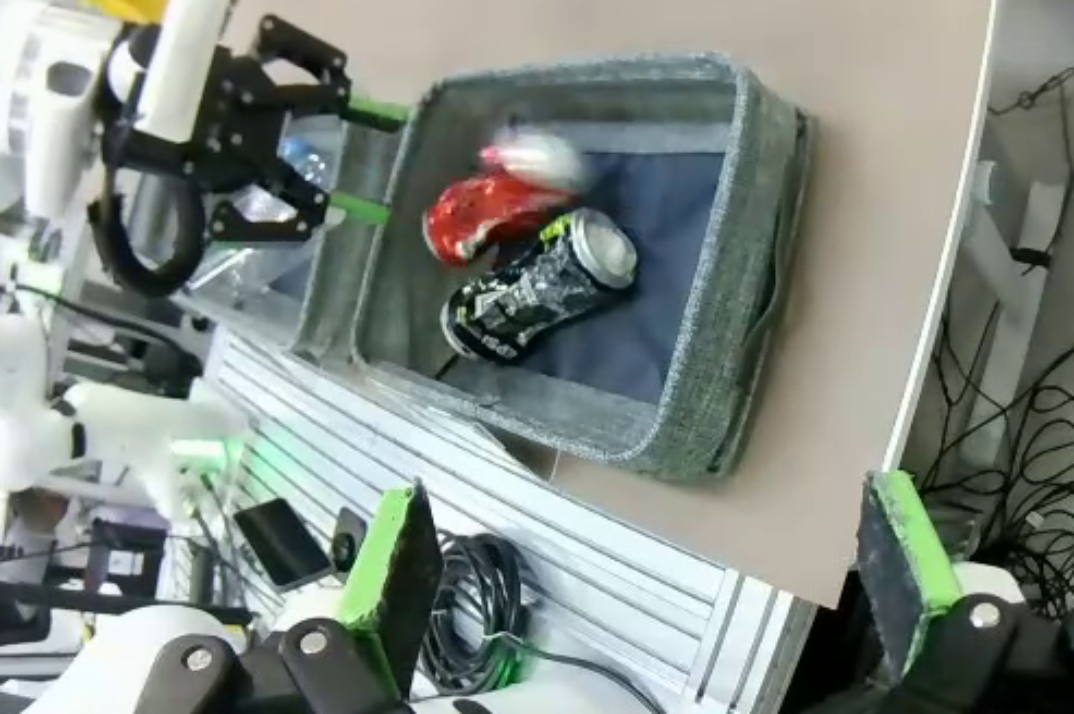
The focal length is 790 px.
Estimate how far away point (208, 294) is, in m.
0.77
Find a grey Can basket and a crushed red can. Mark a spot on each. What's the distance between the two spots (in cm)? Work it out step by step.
Grey Can basket: at (680, 438), depth ≈ 40.0 cm
Crushed red can: at (478, 212), depth ≈ 53.0 cm
Offset in the image plane ≈ 18.3 cm
Depth offset = 53.0 - 40.0 = 13.0 cm
Distance = √(offset in the image plane² + depth offset²) = √(18.3² + 13.0²) = 22.4 cm
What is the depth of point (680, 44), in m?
0.54
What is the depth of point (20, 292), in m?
2.01
